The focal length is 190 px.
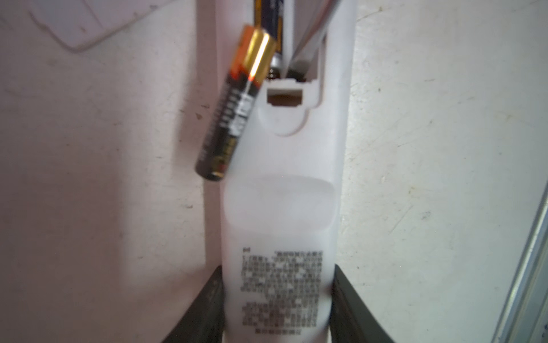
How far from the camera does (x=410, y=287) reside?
124 millimetres

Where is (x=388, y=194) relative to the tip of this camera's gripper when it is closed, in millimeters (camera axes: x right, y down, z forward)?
(63, -38, 13)

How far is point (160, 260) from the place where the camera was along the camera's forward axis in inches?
3.45

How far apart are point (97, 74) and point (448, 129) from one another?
166 mm

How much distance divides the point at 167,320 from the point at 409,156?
0.485 feet

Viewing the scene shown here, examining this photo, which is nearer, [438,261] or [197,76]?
[197,76]

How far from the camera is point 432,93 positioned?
0.101 meters

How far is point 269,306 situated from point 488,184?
151 mm

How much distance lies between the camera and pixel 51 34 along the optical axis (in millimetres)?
65

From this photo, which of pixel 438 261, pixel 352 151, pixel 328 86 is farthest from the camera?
pixel 438 261

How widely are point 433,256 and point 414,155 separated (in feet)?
0.218

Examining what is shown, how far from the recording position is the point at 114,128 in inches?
2.93

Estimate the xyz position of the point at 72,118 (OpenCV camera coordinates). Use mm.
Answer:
(-75, -18, 71)

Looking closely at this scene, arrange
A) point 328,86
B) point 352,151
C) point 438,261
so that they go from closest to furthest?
point 328,86 < point 352,151 < point 438,261

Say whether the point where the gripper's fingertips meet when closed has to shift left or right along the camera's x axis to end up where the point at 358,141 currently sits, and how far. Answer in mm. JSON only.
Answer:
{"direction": "right", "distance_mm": 42}

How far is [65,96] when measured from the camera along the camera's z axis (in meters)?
0.069

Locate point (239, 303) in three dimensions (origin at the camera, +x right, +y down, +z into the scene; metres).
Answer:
(-0.015, 0.052, 0.080)

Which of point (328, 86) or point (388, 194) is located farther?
point (388, 194)

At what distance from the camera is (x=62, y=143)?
0.236ft

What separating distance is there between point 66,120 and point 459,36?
0.589 feet

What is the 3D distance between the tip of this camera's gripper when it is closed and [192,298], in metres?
0.042

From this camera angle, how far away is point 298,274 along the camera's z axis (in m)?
0.080

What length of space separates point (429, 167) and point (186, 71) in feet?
0.434

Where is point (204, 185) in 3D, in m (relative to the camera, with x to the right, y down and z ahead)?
(-0.032, 0.007, 0.085)

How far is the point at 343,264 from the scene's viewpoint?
10.9 cm

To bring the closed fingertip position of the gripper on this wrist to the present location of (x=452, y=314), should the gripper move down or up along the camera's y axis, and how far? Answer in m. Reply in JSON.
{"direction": "down", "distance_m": 0.048}

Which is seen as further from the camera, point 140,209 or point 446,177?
point 446,177
